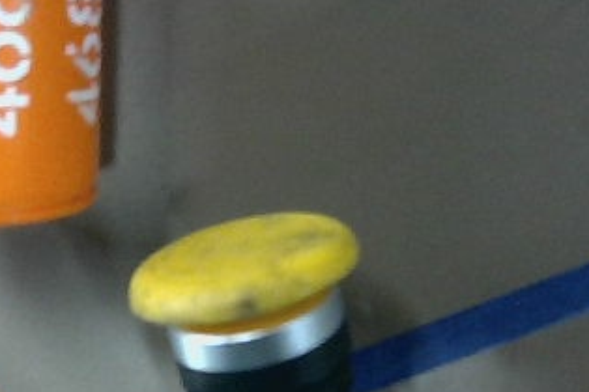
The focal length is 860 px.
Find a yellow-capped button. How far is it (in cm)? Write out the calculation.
Position in the image: (251, 271)
Edge pixels: (129, 299), (357, 249)
Size in the image = sqrt((357 - 129)^2 + (299 - 249)^2) = 233 px
Physical size: about 4.2 cm
Distance = focal length * physical size / size in the image = 860 * 4.2 / 233 = 15.5 cm
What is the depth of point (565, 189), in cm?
18.8
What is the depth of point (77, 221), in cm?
19.6
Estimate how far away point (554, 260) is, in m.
0.190
